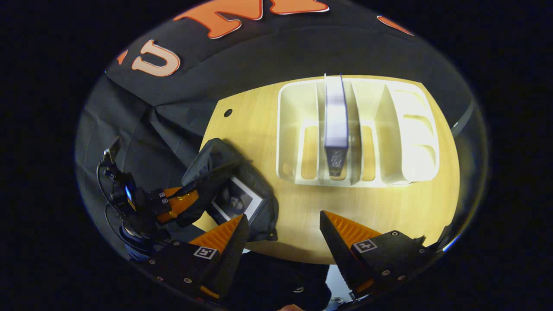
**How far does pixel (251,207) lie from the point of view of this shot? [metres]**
0.391 m from the camera.

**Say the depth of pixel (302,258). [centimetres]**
Estimated at 30.3 cm.

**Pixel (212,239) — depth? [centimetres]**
Maybe 8.6 cm.

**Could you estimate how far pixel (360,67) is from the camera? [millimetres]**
That's 324 mm.

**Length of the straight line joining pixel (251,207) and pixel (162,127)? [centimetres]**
approx 86.9 cm

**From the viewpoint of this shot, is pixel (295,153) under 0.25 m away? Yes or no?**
no

